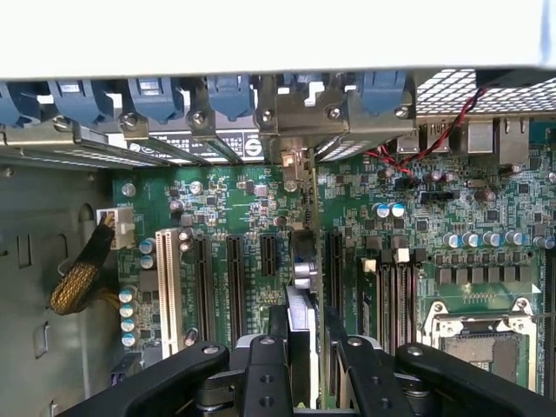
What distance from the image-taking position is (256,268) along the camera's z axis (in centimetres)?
21.5

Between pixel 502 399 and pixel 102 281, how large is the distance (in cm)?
19.9

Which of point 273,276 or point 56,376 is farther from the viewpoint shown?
point 273,276

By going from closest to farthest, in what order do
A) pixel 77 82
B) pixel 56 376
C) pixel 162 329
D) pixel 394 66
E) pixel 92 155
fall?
pixel 394 66 < pixel 77 82 < pixel 92 155 < pixel 56 376 < pixel 162 329

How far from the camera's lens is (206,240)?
0.210 m

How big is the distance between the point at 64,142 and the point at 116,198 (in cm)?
11.5

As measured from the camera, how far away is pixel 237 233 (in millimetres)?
214

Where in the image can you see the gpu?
(301,301)

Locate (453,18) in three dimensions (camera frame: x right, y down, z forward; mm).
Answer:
(31, -35, 60)

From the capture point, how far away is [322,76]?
99 millimetres

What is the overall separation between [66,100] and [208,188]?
0.410 feet

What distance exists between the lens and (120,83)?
0.096 meters

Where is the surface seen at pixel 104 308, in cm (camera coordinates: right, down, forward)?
(-10.6, 5.9, 20.8)

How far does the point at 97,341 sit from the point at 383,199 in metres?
0.192

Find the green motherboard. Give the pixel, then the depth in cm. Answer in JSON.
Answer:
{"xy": [225, 200], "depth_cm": 21.2}

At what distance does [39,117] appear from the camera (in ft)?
0.318

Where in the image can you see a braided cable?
(82, 274)

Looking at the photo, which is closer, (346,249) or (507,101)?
(507,101)

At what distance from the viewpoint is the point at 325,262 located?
0.213 meters

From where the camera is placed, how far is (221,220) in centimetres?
21.3
